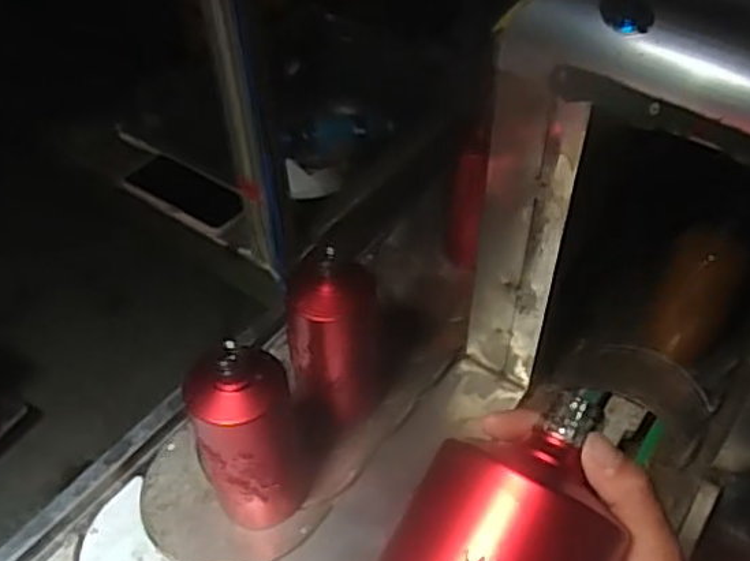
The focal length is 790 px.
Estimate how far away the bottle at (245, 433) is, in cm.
70.8
